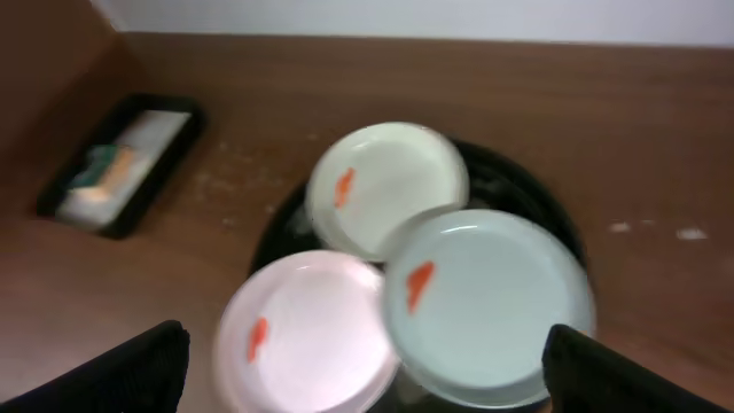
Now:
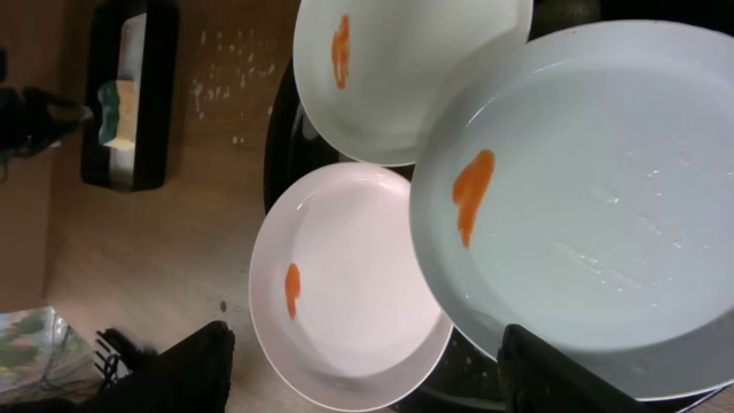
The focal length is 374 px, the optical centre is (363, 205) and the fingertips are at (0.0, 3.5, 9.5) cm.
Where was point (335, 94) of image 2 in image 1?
[332, 210]
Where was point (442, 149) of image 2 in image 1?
[403, 255]
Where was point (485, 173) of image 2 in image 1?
[428, 274]
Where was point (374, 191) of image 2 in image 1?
[345, 275]
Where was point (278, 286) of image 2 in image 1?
[242, 334]
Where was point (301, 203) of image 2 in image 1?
[286, 273]
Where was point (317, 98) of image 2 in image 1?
[320, 208]
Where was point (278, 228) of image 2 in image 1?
[259, 288]
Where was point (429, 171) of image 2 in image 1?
[394, 266]
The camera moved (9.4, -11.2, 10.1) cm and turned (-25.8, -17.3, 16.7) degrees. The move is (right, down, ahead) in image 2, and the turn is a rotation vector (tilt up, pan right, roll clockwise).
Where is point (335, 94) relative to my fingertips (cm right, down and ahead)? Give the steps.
Match in image 1: (332, 210)
Lens distortion: small
Corrected for the turn = (332, 210) rotated by (25.8, 17.3, -16.7) degrees = (425, 22)
Shift in x = 425 − 335 = 90 px
Pixels from centre = 425 − 363 = 62 px
Depth = (focal length × move right − pixels from centre × move ahead) ÷ shift = (374 × 9.4 − 62 × 10.1) ÷ 90 = (3515.6 − 626.2) ÷ 90 = 2889.4 ÷ 90 = 32.1 cm
Right of the camera = (x − centre x) × depth ÷ focal length = (335 − 363) × 32.1 ÷ 374 = -2.4 cm
Down from the camera = (y − centre y) × depth ÷ focal length = (94 − 205) × 32.1 ÷ 374 = -9.5 cm
Offset = (right, down, depth) − fingertips = (-2.4, -9.5, 32.1) − (0.0, 3.5, 9.5) = (-2.4, -13.0, 22.6) cm
Would closing now pinch that exact spot? no
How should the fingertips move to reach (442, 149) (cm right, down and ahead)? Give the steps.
Match in image 1: (403, 255)
Lens distortion: small
Corrected for the turn = (403, 255) rotated by (25.8, 17.3, -16.7) degrees = (519, 45)
Shift in y = 45 − 149 = -104 px
Pixels from centre = 45 − 205 = -160 px
Depth = (focal length × move down − pixels from centre × move ahead) ÷ shift = (374 × (-11.2) − (-160) × 10.1) ÷ (-104) = (-4188.8 − (-1616)) ÷ (-104) = -2572.8 ÷ (-104) = 24.7 cm
Right of the camera = (x − centre x) × depth ÷ focal length = (442 − 363) × 24.7 ÷ 374 = 5.2 cm
Down from the camera = (y − centre y) × depth ÷ focal length = (149 − 205) × 24.7 ÷ 374 = -3.7 cm
Offset = (right, down, depth) − fingertips = (5.2, -3.7, 24.7) − (0.0, 3.5, 9.5) = (5.2, -7.2, 15.2) cm
Would closing now pinch that exact spot? no
